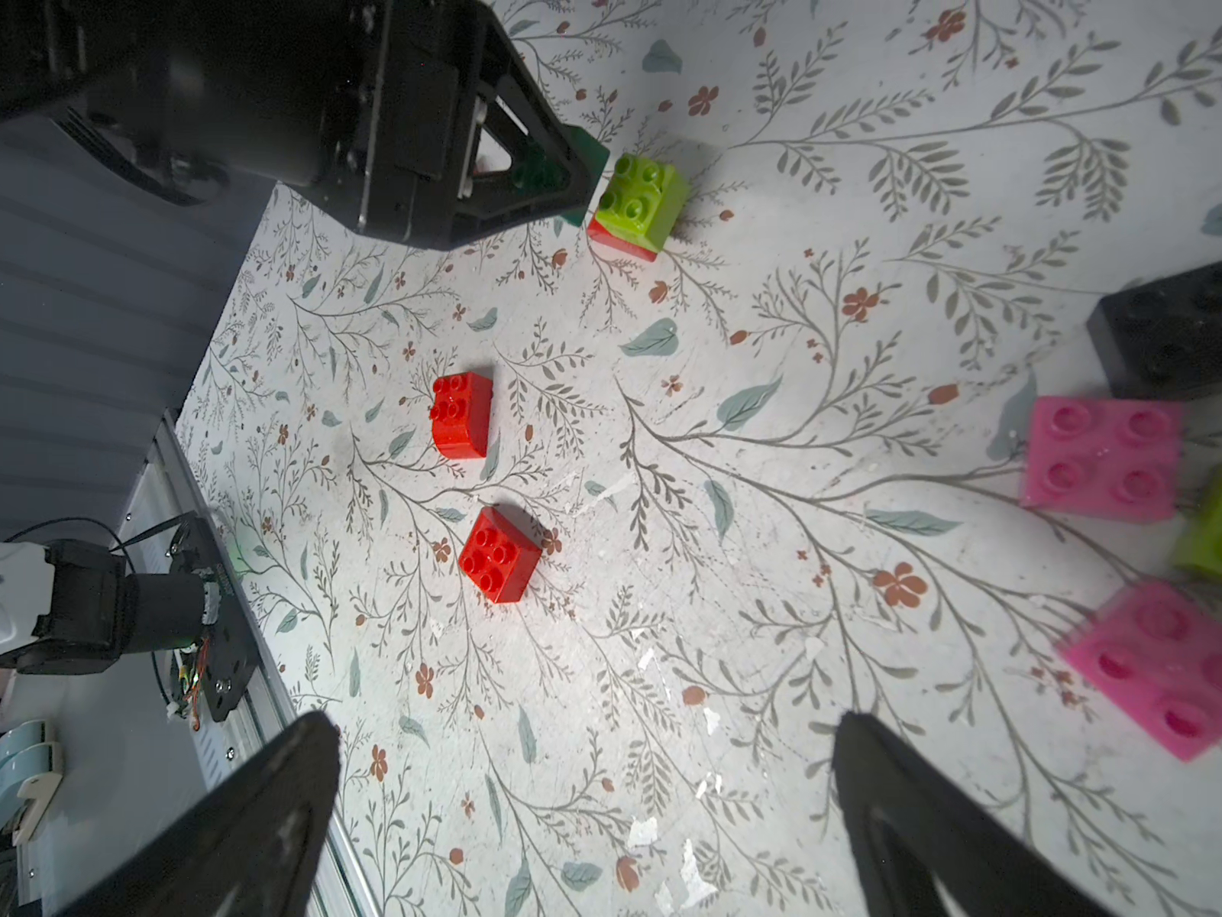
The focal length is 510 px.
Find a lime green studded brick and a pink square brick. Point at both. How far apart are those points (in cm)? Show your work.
Lime green studded brick: at (647, 192), depth ≈ 23.9 cm
Pink square brick: at (1100, 447), depth ≈ 15.1 cm
Gap in the image plane ≈ 16.6 cm
Depth gap = 23.9 - 15.1 = 8.8 cm
Straight-line distance = sqrt(gap in the image plane^2 + depth gap^2) = sqrt(16.6^2 + 8.8^2) = 18.8 cm
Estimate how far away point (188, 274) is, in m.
0.59
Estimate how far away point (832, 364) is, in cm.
21.6
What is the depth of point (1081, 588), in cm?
16.2
